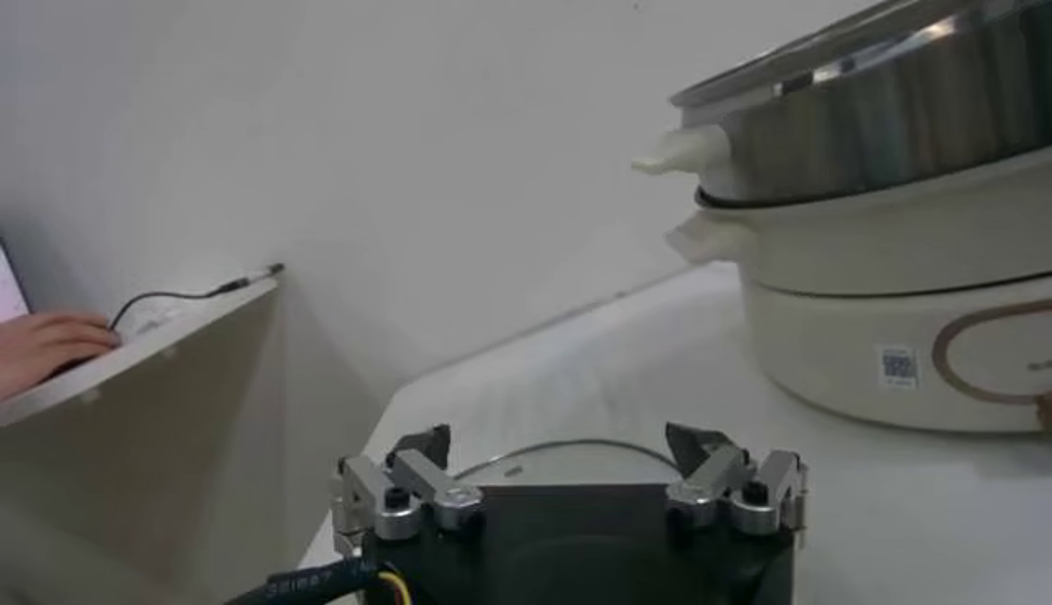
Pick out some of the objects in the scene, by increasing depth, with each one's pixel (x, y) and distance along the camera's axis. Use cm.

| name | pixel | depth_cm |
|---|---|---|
| white electric cooker | [878, 181] | 24.1 |
| laptop | [13, 303] | 70.1 |

